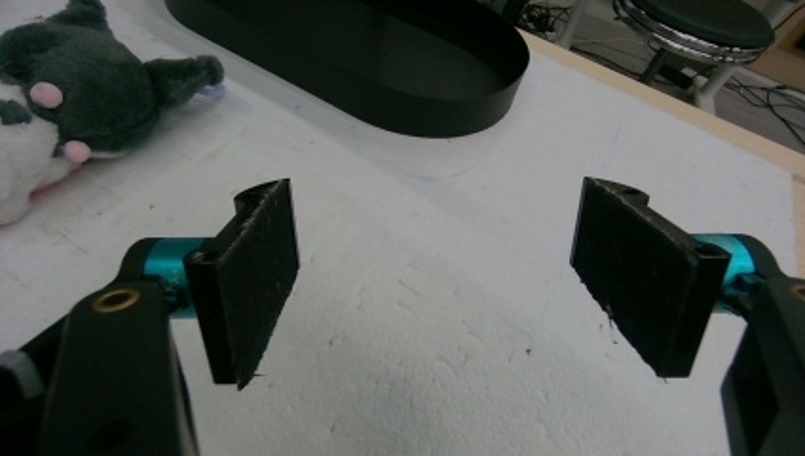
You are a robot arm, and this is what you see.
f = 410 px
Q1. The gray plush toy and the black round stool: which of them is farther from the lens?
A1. The black round stool

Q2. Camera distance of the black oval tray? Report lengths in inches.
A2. Around 12.2 inches

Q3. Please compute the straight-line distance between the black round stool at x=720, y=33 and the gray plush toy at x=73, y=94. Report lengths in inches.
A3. Around 39.5 inches

